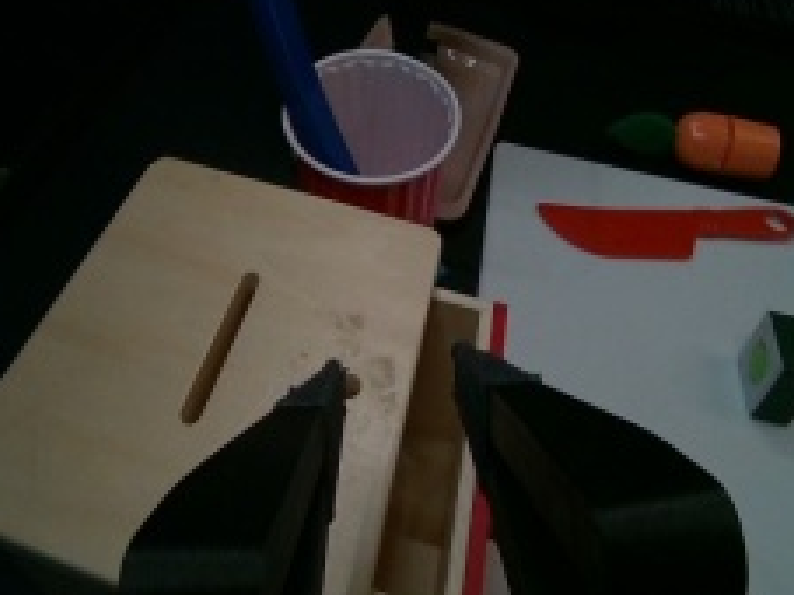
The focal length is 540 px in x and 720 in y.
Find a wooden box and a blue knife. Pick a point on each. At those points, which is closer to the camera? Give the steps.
Wooden box: pixel (190, 330), depth ≈ 21.0 cm
Blue knife: pixel (285, 29), depth ≈ 27.6 cm
Comparison: 21.0 < 27.6
Answer: wooden box
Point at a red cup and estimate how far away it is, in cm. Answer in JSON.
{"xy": [390, 113], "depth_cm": 34.0}
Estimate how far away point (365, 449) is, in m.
0.186
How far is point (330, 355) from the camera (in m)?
0.206
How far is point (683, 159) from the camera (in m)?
0.437
